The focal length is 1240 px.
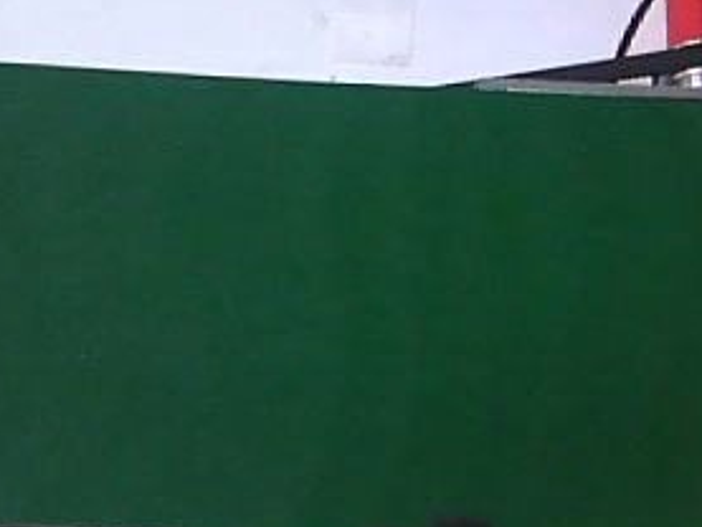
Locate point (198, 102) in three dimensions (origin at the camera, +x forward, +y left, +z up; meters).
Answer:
(0.360, 0.043, 0.046)

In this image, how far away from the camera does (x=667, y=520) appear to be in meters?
0.27

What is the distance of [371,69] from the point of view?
473mm

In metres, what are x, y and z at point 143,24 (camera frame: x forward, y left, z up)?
(0.495, 0.081, 0.093)

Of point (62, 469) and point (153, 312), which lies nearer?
point (62, 469)

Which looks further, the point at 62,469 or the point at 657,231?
the point at 657,231

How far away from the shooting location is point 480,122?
35.1 centimetres

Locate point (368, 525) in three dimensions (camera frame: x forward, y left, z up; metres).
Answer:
(0.274, -0.004, -0.058)

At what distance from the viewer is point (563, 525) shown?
27.1 cm

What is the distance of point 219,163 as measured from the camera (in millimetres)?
345

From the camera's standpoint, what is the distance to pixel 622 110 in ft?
1.15

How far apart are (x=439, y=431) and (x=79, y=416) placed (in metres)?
0.08

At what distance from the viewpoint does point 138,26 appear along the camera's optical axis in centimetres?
49.4

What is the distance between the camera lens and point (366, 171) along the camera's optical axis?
1.119ft

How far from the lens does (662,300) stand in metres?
0.31

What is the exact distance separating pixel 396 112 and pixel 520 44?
0.14m

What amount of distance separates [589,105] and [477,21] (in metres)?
0.14

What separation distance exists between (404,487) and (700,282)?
95 mm

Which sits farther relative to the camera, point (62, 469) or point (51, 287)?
point (51, 287)

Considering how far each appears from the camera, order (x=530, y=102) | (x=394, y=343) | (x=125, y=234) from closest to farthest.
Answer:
1. (x=394, y=343)
2. (x=125, y=234)
3. (x=530, y=102)

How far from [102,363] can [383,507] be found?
7.8 centimetres

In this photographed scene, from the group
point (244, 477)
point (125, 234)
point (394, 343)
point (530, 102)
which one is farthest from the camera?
point (530, 102)

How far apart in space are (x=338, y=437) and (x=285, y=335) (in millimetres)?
32
